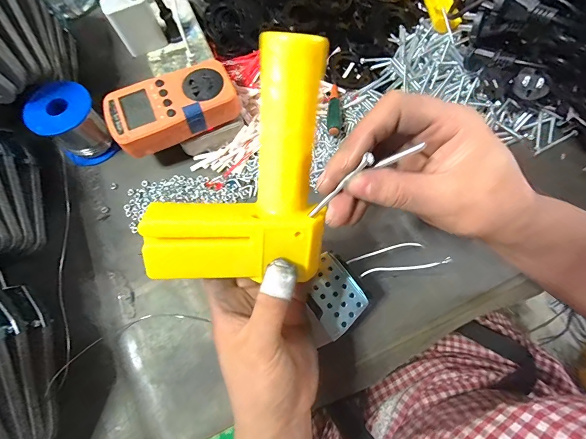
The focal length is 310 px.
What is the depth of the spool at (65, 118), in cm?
34.3
